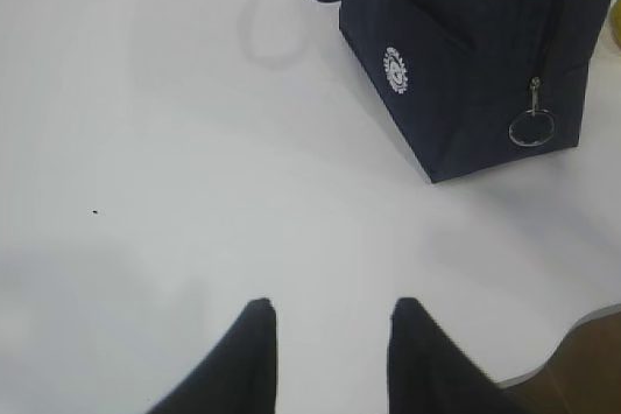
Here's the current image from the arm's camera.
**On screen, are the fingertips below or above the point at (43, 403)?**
Above.

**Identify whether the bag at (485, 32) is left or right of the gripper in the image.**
Right.

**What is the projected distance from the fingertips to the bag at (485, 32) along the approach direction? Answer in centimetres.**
Around 24.6 cm.

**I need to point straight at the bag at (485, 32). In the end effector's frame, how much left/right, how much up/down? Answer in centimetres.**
Right 9.2 cm; up 3.7 cm.

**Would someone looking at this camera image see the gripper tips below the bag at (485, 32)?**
Yes.

